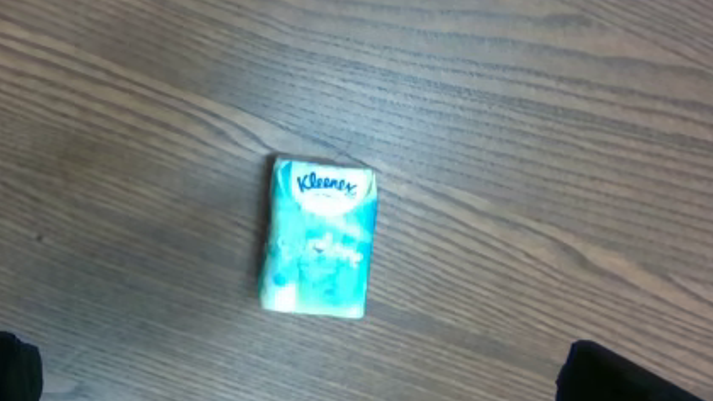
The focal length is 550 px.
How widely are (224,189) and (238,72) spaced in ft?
0.202

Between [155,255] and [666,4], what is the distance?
32.2 cm

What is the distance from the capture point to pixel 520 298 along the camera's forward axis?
0.331 metres

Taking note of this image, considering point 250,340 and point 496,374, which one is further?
point 496,374

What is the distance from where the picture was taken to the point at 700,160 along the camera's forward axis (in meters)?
0.350

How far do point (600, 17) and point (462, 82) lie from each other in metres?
0.091

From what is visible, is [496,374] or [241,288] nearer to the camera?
[241,288]

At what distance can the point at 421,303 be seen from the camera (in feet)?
1.040

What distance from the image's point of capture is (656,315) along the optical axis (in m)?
0.354

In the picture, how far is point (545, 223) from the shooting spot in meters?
0.330

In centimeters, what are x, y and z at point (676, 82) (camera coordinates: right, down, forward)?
(18.6, -7.0, 34.0)

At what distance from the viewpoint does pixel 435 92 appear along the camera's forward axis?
0.306m

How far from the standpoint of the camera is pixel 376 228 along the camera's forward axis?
30.6cm

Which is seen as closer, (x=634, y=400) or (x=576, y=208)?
(x=634, y=400)

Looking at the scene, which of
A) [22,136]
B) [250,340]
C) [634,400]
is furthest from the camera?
[250,340]

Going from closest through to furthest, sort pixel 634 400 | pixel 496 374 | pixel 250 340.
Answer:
pixel 634 400 → pixel 250 340 → pixel 496 374

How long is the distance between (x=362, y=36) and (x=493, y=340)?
0.612ft

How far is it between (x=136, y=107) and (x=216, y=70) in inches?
1.77

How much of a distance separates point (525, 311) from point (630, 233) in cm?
7.9

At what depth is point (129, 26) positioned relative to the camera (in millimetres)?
264

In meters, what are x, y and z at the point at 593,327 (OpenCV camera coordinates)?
(0.137, 0.074, 0.345)

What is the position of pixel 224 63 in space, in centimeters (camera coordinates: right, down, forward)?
(-6.8, -7.1, 27.7)

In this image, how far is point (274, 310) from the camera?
29.7 cm
